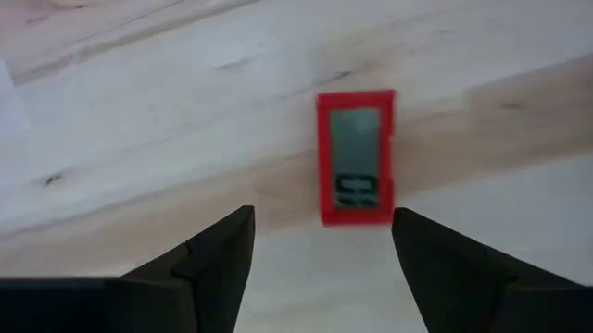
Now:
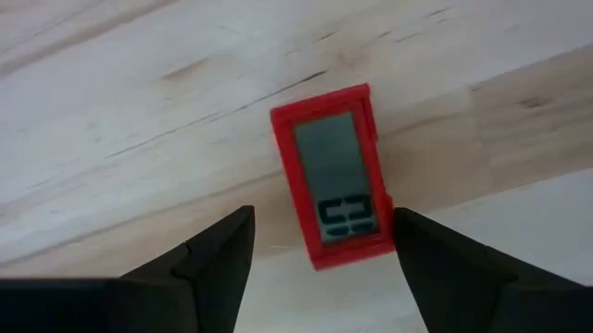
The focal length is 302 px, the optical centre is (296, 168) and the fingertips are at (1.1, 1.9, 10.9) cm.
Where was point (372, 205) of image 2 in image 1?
[378, 186]
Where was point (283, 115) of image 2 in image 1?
[323, 102]
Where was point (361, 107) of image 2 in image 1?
[387, 108]
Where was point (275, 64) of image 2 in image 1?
[312, 63]
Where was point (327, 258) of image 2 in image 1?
[335, 220]
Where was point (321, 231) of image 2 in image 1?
[334, 198]
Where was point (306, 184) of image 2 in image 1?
[331, 158]
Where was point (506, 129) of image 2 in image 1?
[493, 126]
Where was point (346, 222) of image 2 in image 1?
[355, 195]
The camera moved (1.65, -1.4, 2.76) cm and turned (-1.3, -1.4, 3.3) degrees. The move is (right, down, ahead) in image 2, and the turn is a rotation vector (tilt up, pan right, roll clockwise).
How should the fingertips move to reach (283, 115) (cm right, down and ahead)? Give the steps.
Match in image 1: (323, 102)
Lens distortion: small
With the camera's turn undone = (323, 102) rotated by (1.3, 1.4, -3.3) degrees = (327, 93)
Shift in x = 327 − 283 = 44 px
Pixels from centre = 327 − 296 = 31 px
Depth = (focal length × move right − pixels from centre × move ahead) ÷ shift = (302 × 1.65 − 31 × 2.76) ÷ 44 = (498.3 − 85.56) ÷ 44 = 412.74 ÷ 44 = 9.4 cm
Right of the camera = (x − centre x) × depth ÷ focal length = (283 − 296) × 9.4 ÷ 302 = -0.4 cm
Down from the camera = (y − centre y) × depth ÷ focal length = (115 − 168) × 9.4 ÷ 302 = -1.6 cm
Offset = (right, down, depth) − fingertips = (-0.4, -1.6, 9.4) − (1.1, 1.9, 10.9) = (-1.5, -3.5, -1.5) cm
Between the fingers? no
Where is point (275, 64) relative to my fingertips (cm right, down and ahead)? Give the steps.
Match in image 1: (312, 63)
Lens distortion: small
With the camera's turn undone = (312, 63) rotated by (1.3, 1.4, -3.3) degrees = (313, 54)
Shift in x = 313 − 275 = 38 px
Pixels from centre = 313 − 296 = 17 px
Depth = (focal length × move right − pixels from centre × move ahead) ÷ shift = (302 × 1.65 − 17 × 2.76) ÷ 38 = (498.3 − 46.92) ÷ 38 = 451.38 ÷ 38 = 11.9 cm
Right of the camera = (x − centre x) × depth ÷ focal length = (275 − 296) × 11.9 ÷ 302 = -0.8 cm
Down from the camera = (y − centre y) × depth ÷ focal length = (64 − 168) × 11.9 ÷ 302 = -4.1 cm
Offset = (right, down, depth) − fingertips = (-0.8, -4.1, 11.9) − (1.1, 1.9, 10.9) = (-1.9, -6.0, 1.0) cm
Between the fingers? no
